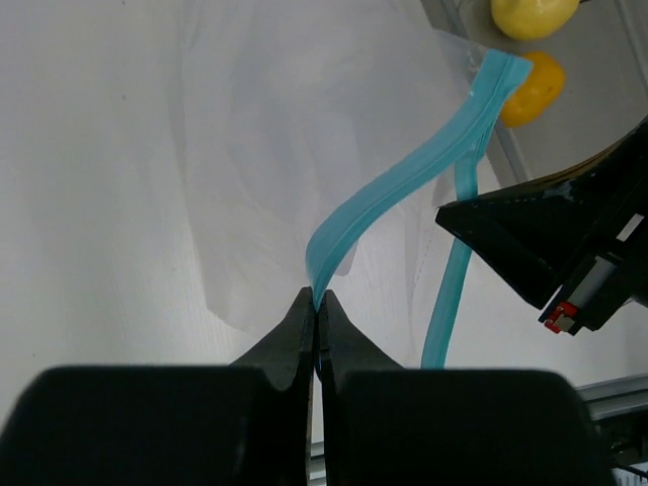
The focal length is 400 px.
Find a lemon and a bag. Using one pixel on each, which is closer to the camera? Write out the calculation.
Lemon: pixel (522, 19), depth ≈ 38.3 cm
Bag: pixel (311, 93), depth ≈ 43.0 cm
Depths: 38.3 < 43.0
Answer: lemon
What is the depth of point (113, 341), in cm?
44.3
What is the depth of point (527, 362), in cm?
50.5
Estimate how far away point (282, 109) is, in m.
0.429
